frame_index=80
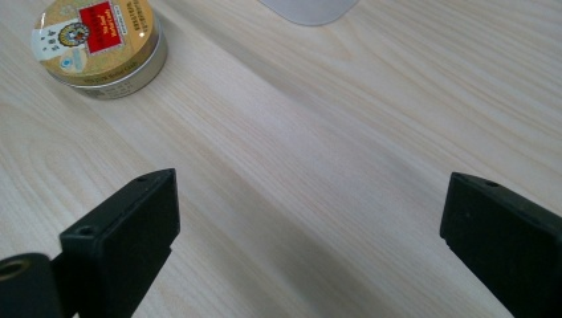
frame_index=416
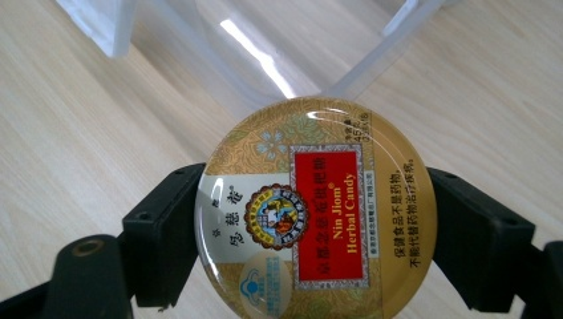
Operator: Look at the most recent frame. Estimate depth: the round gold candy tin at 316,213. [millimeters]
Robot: The round gold candy tin at 316,213 sits about 72 mm away.
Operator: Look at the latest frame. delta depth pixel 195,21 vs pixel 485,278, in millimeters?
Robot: 194 mm behind.
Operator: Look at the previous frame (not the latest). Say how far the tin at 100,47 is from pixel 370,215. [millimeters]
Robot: I'd say 176 mm.
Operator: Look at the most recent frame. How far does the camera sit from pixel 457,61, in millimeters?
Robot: It's roughly 257 mm from the lens.
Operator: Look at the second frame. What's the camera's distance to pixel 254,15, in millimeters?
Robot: 259 mm, roughly.
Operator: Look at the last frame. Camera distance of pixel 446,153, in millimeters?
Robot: Somewhere near 238 mm.
